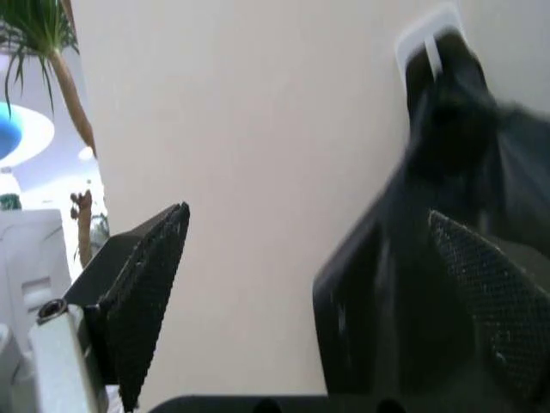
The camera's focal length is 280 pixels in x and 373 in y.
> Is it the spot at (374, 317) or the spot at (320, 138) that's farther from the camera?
the spot at (320, 138)
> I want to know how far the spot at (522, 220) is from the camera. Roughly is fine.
163 mm
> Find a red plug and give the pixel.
red plug not visible
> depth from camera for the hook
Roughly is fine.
203 mm
